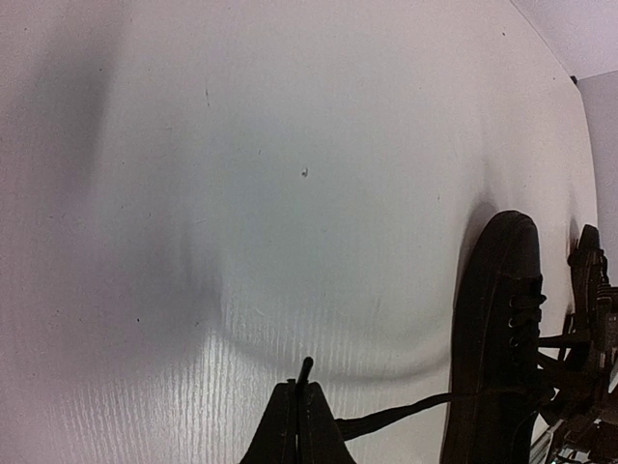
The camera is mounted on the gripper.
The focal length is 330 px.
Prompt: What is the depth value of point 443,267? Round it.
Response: approx. 0.22 m

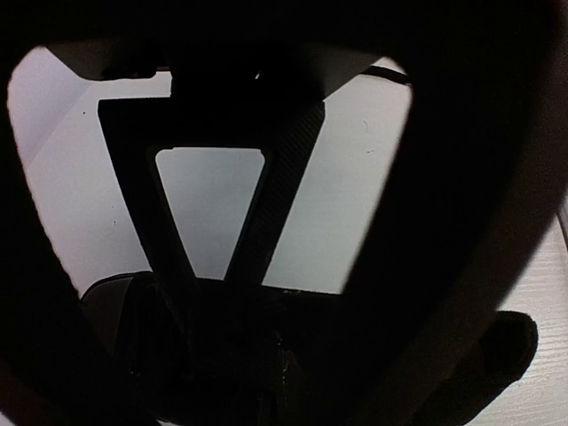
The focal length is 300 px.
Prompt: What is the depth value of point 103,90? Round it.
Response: approx. 0.49 m

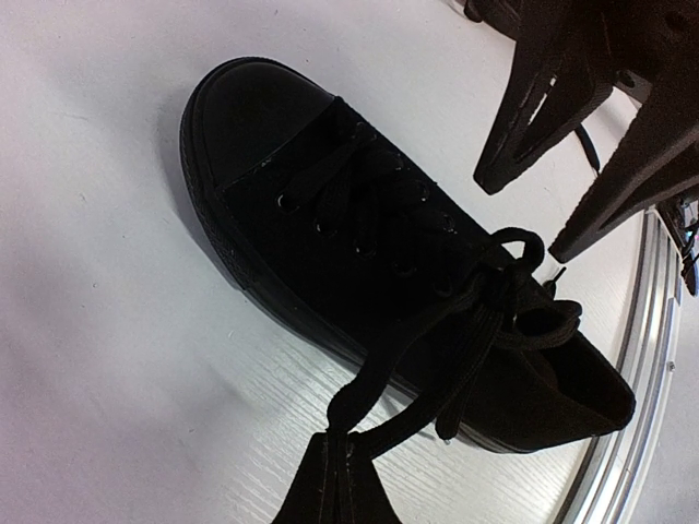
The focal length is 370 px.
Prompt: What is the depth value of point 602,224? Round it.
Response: approx. 0.09 m

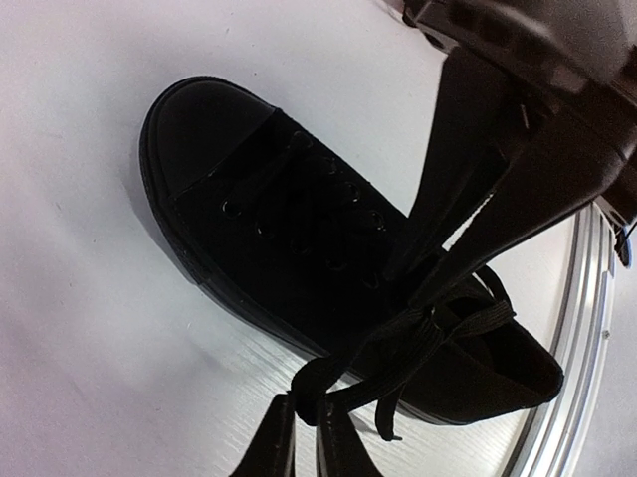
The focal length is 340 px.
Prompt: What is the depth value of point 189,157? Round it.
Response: approx. 0.14 m

